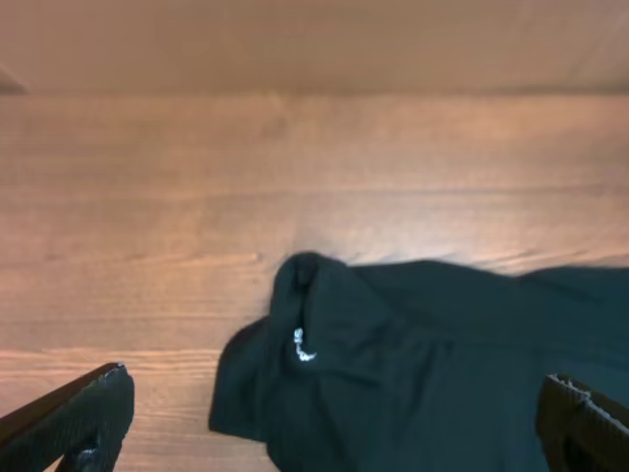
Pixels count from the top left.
(1) Pixel 328,45 is how far from the camera?
1. 27.3 centimeters 2. 55.0 centimeters
Solution: 2.
(2) distance pixel 39,285 and pixel 328,45
1. 48.0 centimeters 2. 23.6 centimeters
Solution: 1.
(3) I need to know which of pixel 9,131 and pixel 21,36 is farther from the camera.
1. pixel 21,36 2. pixel 9,131
Solution: 2.
